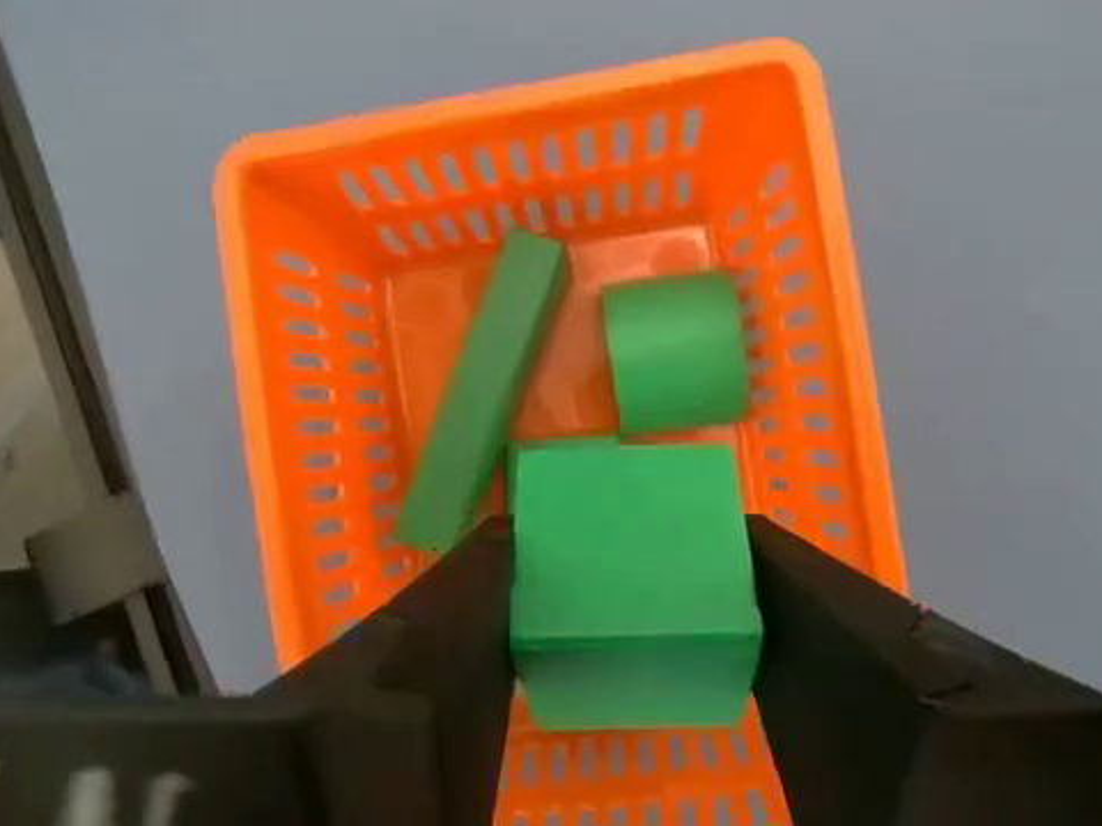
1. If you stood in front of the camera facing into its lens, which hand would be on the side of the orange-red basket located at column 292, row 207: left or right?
Right.
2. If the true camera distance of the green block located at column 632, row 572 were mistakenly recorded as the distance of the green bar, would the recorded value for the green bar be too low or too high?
Too low.
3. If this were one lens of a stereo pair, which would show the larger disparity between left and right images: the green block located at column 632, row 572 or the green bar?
The green block.
